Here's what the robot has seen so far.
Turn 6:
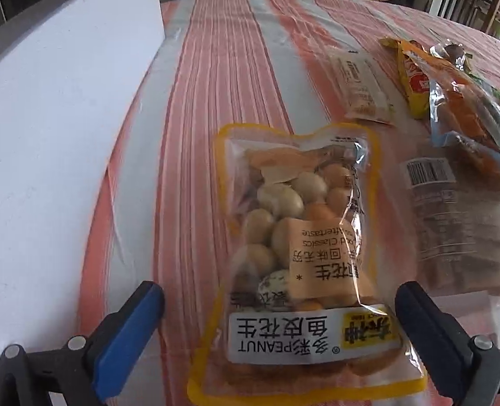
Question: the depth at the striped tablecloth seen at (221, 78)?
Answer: About 206 millimeters.

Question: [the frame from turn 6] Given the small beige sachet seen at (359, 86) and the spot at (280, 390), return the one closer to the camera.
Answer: The spot at (280, 390).

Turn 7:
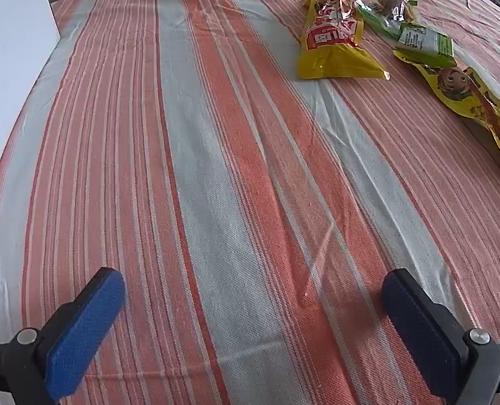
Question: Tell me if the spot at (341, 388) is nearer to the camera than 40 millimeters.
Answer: No.

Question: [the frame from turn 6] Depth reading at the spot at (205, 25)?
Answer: About 280 millimeters.

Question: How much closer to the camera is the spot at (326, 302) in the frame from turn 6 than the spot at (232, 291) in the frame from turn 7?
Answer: 26 millimeters.

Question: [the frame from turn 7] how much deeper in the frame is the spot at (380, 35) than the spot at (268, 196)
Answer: About 92 millimeters.

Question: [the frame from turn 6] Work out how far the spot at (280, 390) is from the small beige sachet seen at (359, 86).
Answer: About 217 millimeters.

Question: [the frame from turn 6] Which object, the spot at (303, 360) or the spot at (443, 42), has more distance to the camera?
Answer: The spot at (443, 42).

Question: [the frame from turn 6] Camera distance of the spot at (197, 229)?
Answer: About 133 millimeters.

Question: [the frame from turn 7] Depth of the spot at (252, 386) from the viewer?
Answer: About 93 millimeters.

